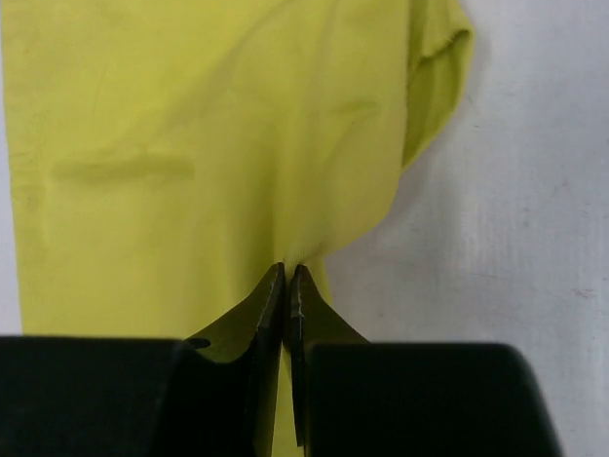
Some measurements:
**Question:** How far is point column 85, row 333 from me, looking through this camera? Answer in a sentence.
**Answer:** The estimated depth of point column 85, row 333 from the camera is 0.241 m.

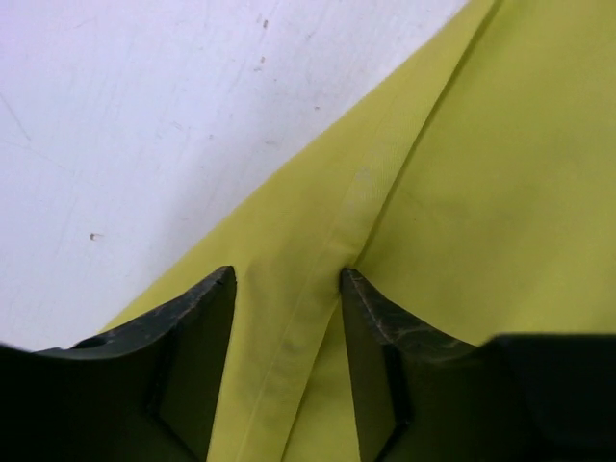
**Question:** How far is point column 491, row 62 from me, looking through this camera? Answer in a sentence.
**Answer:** The estimated depth of point column 491, row 62 from the camera is 0.129 m.

